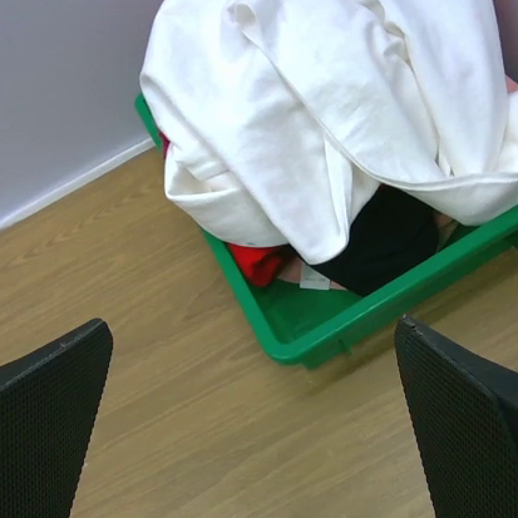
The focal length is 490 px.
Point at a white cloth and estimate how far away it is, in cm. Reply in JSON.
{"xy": [306, 83], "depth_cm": 32.0}
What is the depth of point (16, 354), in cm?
47.4
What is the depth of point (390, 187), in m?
0.37
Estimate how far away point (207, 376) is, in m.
0.40
